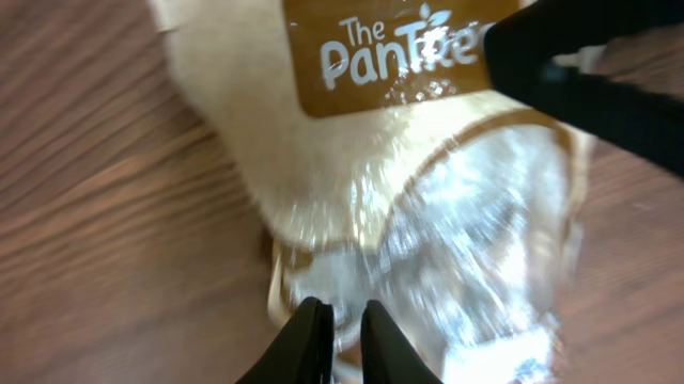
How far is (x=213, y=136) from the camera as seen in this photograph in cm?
13.9

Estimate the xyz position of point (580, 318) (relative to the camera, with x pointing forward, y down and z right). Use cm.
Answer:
(18.5, 6.8, 12.8)

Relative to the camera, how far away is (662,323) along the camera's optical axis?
7.40 inches

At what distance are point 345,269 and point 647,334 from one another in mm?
178

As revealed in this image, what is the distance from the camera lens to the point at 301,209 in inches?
5.61

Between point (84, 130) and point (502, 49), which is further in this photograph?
point (84, 130)

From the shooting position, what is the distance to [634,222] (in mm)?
160

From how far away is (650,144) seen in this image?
6.2 centimetres

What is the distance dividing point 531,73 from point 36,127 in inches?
6.79

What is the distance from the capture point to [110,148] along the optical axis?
14.0 cm

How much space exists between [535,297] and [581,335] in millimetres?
52

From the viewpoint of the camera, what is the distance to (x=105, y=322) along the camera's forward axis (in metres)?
0.178

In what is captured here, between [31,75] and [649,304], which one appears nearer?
[31,75]

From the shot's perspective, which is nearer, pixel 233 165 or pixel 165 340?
pixel 233 165

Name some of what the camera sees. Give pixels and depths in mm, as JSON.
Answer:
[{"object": "snack bag", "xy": [429, 213], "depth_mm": 144}]

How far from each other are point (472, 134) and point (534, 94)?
0.056 metres

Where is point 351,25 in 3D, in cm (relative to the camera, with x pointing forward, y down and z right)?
(11.6, -5.6, 0.3)

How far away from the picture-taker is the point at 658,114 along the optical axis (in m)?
0.059
